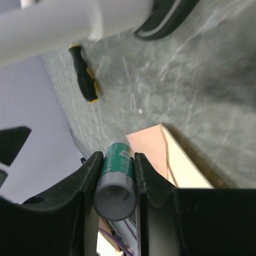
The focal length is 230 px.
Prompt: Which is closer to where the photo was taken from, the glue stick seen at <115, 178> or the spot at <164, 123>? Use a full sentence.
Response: Of the two, the glue stick seen at <115, 178> and the spot at <164, 123>, the one nearest the camera is the glue stick seen at <115, 178>.

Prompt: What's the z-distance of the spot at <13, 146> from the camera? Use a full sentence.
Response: The spot at <13, 146> lies at roughly 321 mm from the camera.

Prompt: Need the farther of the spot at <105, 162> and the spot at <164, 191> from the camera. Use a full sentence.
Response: Of the spot at <105, 162> and the spot at <164, 191>, the more remote from the camera is the spot at <105, 162>.

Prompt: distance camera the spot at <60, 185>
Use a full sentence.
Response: The camera sees the spot at <60, 185> at a depth of 89 mm.

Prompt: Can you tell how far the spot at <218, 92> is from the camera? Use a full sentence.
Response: Seen from the camera, the spot at <218, 92> lies at a depth of 147 mm.

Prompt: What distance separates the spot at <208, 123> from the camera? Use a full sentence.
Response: In this image, the depth of the spot at <208, 123> is roughly 168 mm.

